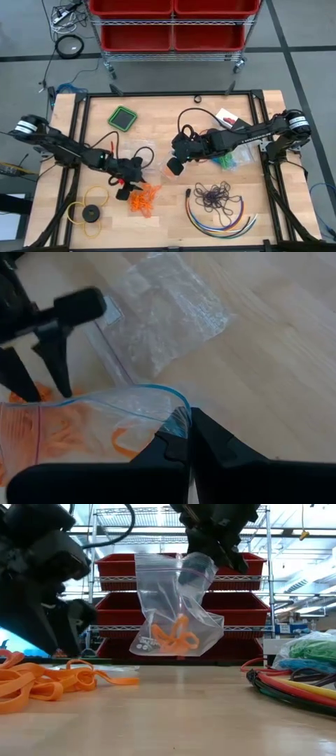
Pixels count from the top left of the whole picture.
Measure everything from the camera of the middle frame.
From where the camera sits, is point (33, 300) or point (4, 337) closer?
point (4, 337)

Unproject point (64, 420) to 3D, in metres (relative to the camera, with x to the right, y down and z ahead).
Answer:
(-0.129, 0.053, 0.277)

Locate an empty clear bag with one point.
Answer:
[169, 308]

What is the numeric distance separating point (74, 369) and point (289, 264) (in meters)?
0.309

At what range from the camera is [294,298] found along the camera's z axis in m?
0.272

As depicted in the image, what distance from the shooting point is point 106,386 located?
0.284m

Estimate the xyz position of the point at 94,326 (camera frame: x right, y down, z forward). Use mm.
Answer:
(-104, -72, 315)

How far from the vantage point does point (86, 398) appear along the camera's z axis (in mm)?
283

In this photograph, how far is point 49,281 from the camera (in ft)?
1.180

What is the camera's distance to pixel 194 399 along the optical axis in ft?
0.846

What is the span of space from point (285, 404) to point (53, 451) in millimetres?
270

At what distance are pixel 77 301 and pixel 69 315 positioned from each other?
0.046 ft

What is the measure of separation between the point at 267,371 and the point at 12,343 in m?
0.359

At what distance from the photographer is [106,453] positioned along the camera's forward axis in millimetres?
257

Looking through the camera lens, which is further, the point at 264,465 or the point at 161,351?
the point at 161,351

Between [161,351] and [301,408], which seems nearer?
[301,408]

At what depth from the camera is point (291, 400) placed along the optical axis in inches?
9.37

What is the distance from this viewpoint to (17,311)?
7.51 inches
